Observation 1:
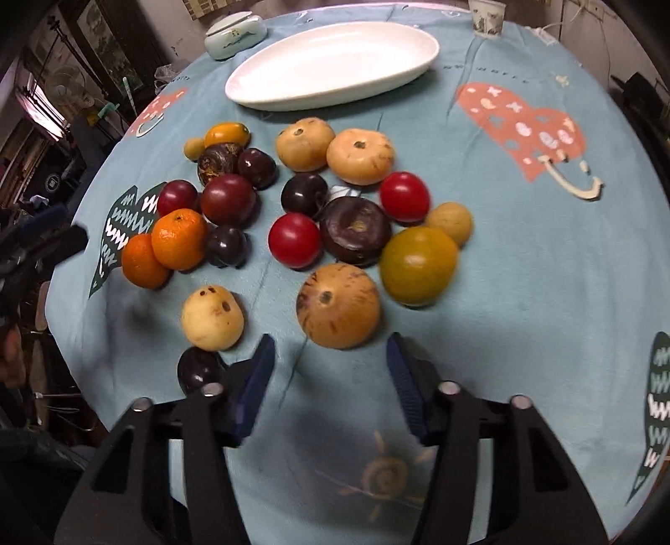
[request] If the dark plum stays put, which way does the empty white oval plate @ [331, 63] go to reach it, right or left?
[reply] left
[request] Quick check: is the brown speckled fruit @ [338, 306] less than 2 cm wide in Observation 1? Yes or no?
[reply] No
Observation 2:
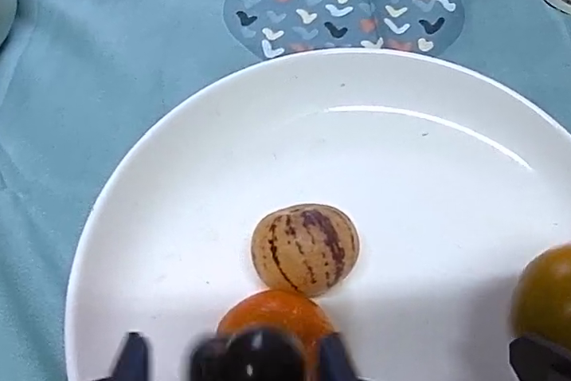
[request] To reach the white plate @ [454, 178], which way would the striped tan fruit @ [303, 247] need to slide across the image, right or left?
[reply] right
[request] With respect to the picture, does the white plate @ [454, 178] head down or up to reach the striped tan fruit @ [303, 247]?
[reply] down
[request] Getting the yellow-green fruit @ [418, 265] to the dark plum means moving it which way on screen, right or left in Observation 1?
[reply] left
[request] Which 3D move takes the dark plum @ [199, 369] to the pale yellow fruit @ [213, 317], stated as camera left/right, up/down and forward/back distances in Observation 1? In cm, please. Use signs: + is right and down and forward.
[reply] (+1.3, -3.2, -0.1)
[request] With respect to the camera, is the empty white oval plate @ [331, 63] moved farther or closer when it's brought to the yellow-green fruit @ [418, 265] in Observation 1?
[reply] closer
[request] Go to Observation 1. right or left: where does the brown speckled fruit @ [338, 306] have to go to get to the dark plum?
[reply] left
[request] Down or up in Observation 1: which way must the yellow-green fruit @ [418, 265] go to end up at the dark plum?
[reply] down
